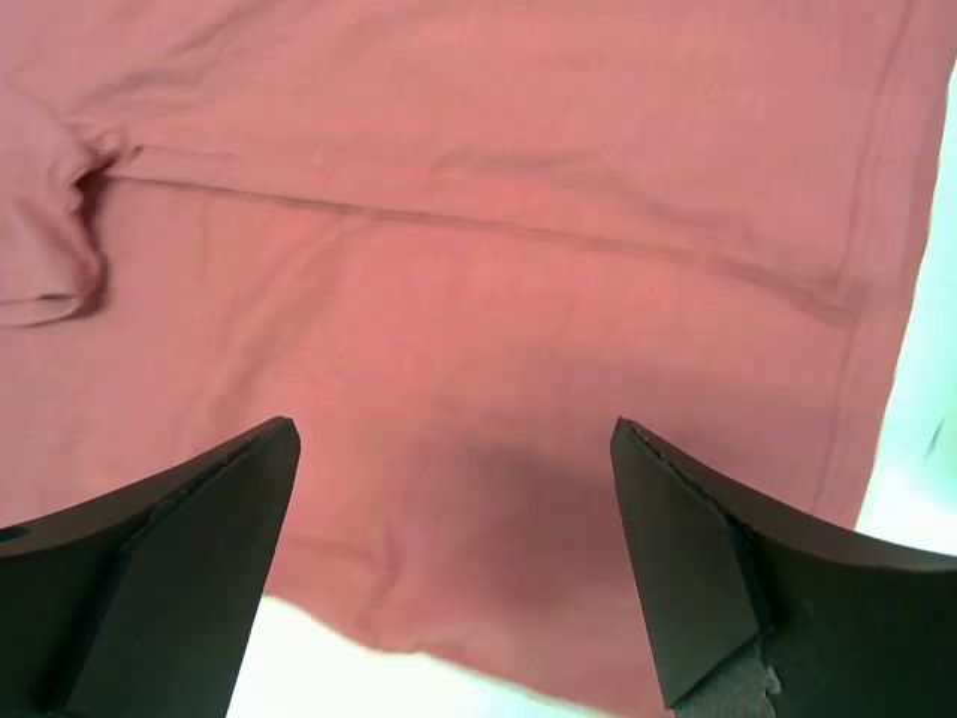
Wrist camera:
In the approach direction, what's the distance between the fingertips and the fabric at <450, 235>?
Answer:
I'd say 140 mm.
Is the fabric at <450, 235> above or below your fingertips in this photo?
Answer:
In the photo, the fabric at <450, 235> is above the fingertips.
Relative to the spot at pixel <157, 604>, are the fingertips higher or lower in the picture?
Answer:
The fingertips are higher in the picture.
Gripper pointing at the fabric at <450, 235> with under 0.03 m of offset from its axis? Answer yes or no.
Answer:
no
